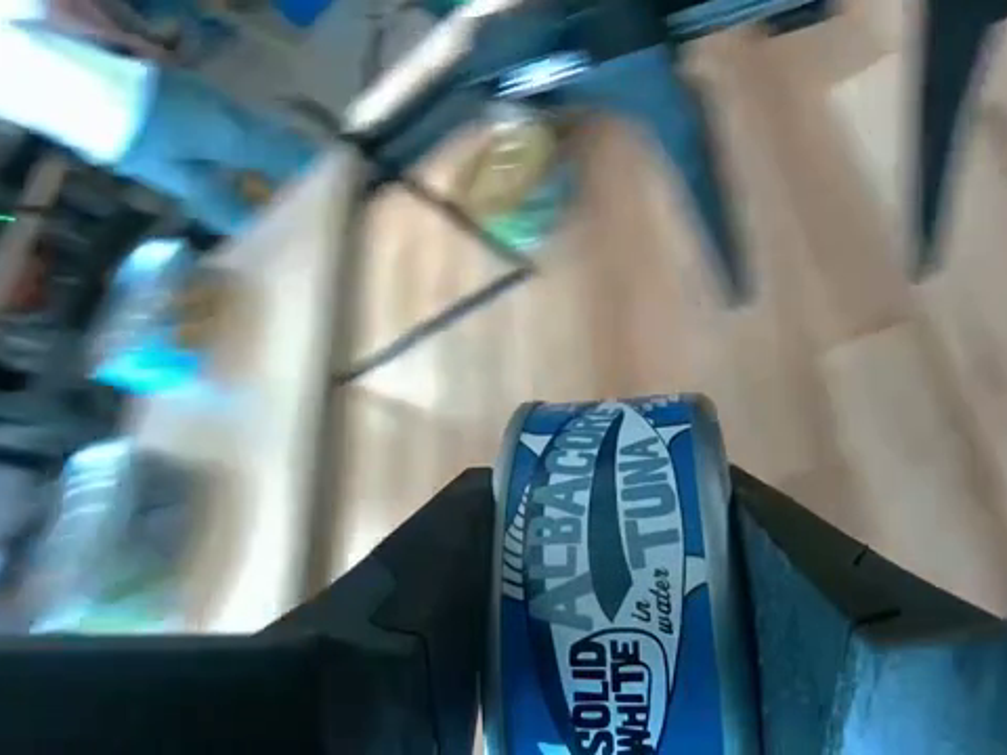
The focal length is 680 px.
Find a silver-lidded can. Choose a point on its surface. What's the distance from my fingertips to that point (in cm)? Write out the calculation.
Where the fingertips would meet: pixel (600, 502), depth: about 11.0 cm
Silver-lidded can: pixel (619, 661), depth: about 7.6 cm
Forward = object depth - fingertip depth = 7.6 - 11.0 = -3.4 cm
Right of the fingertips: about -0.1 cm
Down from the fingertips: about 1.2 cm
Total distance = sqrt(forward^2 + right^2 + down^2) = sqrt((-3.4)^2 + (-0.1)^2 + 1.2^2) = 3.6 cm
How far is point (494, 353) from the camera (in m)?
0.440
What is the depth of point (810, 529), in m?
0.081
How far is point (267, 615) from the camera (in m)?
0.231
